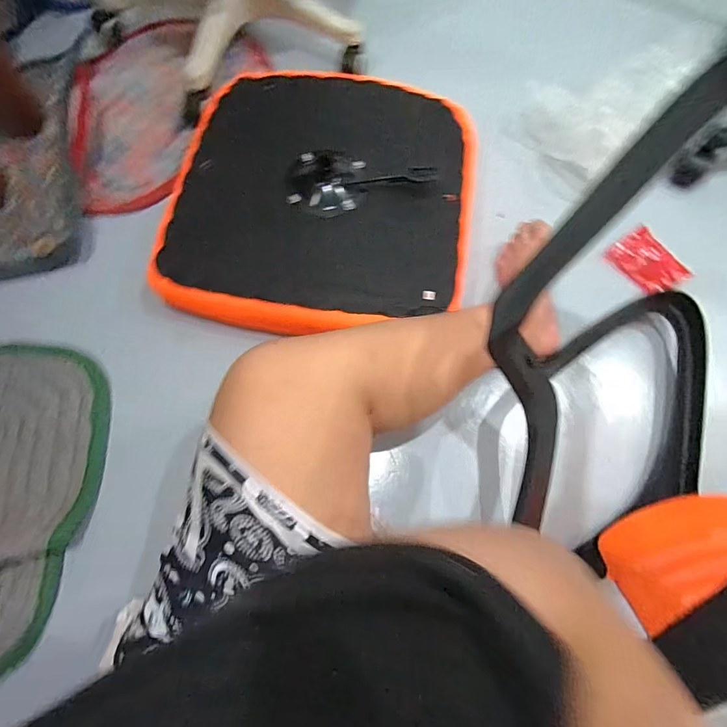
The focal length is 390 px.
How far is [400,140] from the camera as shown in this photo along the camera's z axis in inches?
25.65

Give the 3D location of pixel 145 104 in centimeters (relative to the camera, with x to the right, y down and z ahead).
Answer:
(-38.6, -45.9, 68.8)

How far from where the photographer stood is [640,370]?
561 millimetres

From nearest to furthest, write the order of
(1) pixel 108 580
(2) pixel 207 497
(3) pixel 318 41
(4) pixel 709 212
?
(2) pixel 207 497 → (1) pixel 108 580 → (4) pixel 709 212 → (3) pixel 318 41

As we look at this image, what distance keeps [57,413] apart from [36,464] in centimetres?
7.0

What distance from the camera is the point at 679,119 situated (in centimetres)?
27.6

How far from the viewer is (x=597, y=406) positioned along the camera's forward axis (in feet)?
1.819

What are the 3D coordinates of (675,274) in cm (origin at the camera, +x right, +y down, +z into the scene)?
(46.5, -13.3, 57.8)

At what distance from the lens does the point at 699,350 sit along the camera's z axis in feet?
1.734

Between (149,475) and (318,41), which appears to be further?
(318,41)

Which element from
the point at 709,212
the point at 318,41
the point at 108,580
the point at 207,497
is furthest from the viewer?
the point at 318,41

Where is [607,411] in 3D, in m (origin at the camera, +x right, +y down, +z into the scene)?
(0.347, 0.069, 0.552)

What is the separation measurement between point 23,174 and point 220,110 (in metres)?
0.359

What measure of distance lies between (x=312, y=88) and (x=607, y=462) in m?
0.745

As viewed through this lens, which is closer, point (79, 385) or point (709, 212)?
point (79, 385)

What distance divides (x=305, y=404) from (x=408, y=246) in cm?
33.2

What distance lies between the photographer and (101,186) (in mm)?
659

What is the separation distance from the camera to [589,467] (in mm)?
533

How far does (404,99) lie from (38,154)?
0.622 m

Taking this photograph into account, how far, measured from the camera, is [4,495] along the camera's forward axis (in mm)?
501

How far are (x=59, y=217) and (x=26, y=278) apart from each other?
0.363 ft

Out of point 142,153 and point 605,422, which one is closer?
point 605,422

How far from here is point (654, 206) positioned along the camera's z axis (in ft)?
2.325
